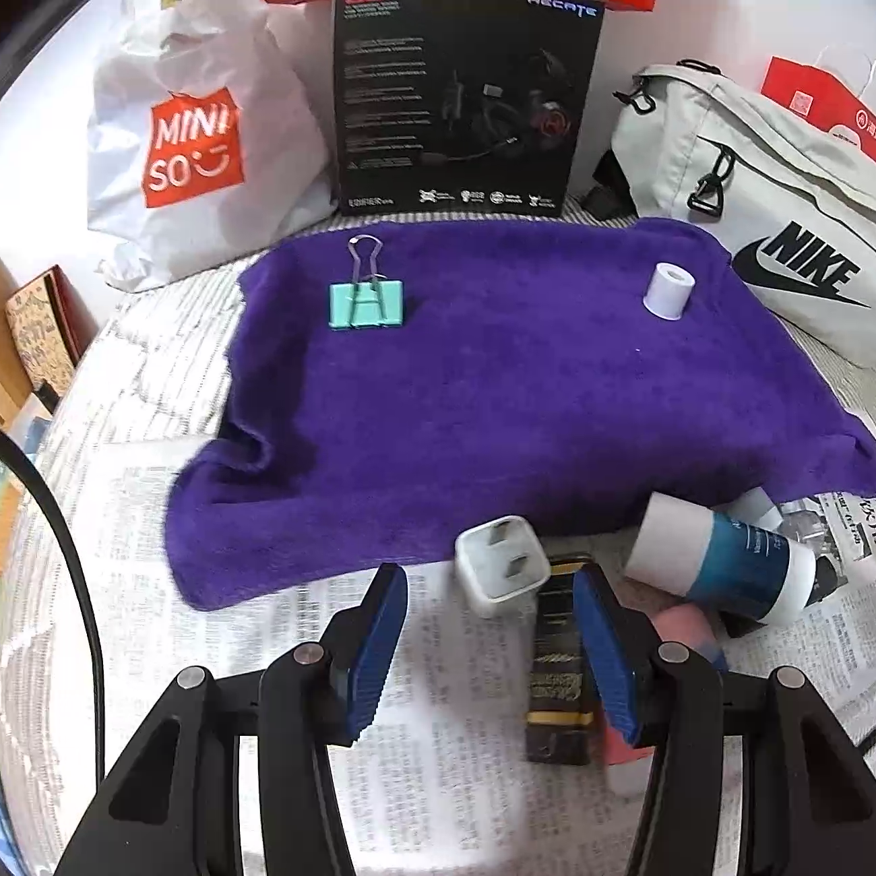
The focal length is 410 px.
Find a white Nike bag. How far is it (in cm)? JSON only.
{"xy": [786, 248], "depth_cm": 24.3}
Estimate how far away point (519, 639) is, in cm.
14.6
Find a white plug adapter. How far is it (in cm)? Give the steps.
Location: (502, 565)
Opposite edges: (485, 523), (515, 603)
Apparent size = √((515 − 485)² + (603 − 523)²) = 85 px
Physical size ≈ 2.8 cm
Distance from the camera = focal length × physical size ÷ apparent size = 410 × 2.8 ÷ 85 = 13.5 cm
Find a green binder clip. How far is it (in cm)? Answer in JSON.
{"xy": [366, 302], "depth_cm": 21.4}
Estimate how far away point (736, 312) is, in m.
0.26
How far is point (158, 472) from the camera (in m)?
0.16
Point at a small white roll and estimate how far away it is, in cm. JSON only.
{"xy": [668, 289], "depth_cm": 24.1}
